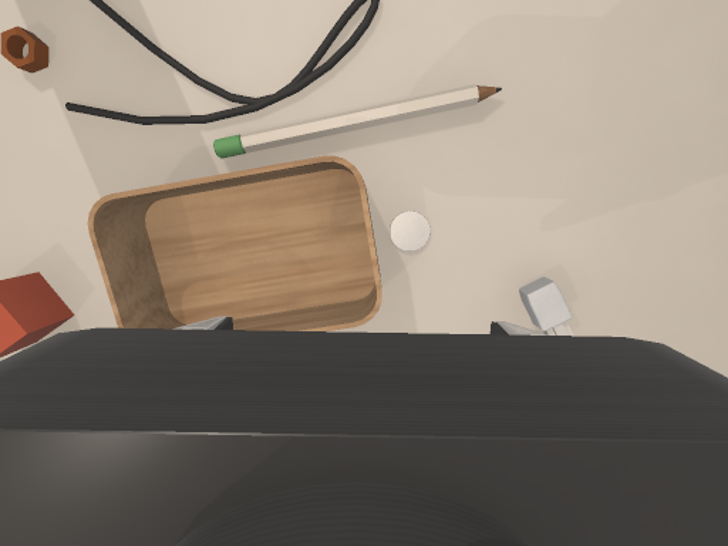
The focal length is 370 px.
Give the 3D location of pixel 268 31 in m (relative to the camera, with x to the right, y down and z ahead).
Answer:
(-0.047, -0.117, 0.182)

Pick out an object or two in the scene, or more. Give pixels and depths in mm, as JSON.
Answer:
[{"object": "nut", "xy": [16, 46], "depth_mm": 182}, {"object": "block", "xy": [29, 312], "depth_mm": 190}, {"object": "coin", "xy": [410, 231], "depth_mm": 197}, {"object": "pencil", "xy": [353, 120], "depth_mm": 181}, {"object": "plug", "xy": [546, 306], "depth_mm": 192}, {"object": "tray", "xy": [242, 249], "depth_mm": 200}]

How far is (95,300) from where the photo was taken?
210 millimetres

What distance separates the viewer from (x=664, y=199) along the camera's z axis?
194 millimetres

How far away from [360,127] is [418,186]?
42 millimetres

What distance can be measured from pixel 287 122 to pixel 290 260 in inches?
2.78

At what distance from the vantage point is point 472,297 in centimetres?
20.6

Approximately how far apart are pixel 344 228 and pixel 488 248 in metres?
0.078

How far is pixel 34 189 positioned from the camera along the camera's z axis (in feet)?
0.653

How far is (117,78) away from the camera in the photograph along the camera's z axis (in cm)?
18.8

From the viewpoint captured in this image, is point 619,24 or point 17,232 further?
point 17,232

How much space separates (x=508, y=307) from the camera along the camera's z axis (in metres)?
0.207

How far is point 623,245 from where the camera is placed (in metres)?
0.199

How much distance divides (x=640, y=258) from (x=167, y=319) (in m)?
0.257

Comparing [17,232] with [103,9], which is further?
[17,232]

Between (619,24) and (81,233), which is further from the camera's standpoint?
(81,233)

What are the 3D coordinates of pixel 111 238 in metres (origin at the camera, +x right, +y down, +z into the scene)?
(-0.116, -0.016, 0.172)

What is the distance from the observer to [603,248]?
199 millimetres
